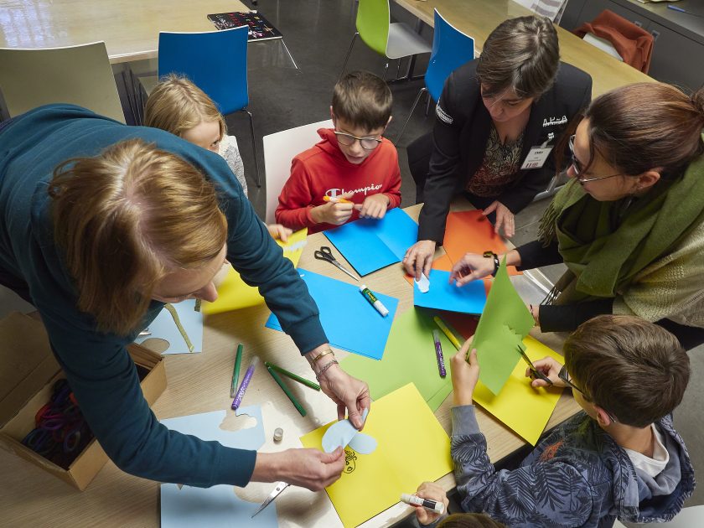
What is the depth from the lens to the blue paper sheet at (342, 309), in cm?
133.0
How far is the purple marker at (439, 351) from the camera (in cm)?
127.7
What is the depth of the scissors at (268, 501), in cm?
96.7
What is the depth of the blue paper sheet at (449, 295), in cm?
139.6
